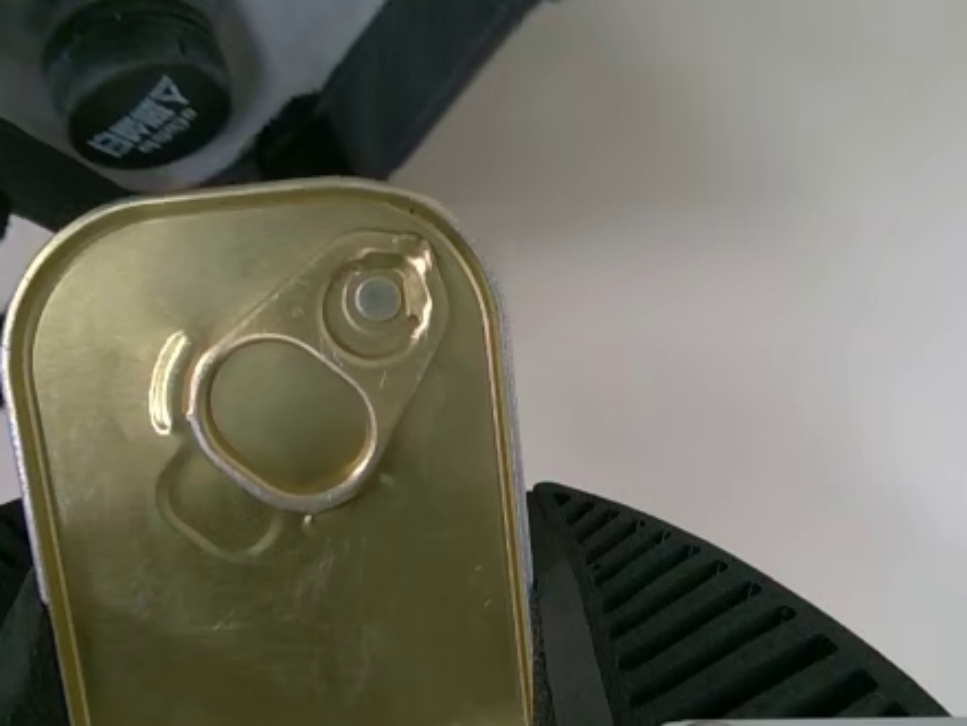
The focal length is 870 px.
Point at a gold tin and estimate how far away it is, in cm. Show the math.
Location: (255, 378)
Edge pixels: (52, 615), (523, 563)
Apparent span = sqrt((523 - 52)^2 + (615 - 563)^2) = 474 px
Real span: about 5.2 cm
Depth = focal length * real span / apparent span = 870 * 5.2 / 474 = 9.5 cm
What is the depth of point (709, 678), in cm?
7.7
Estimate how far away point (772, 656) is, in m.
0.08
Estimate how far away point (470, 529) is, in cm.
9.7
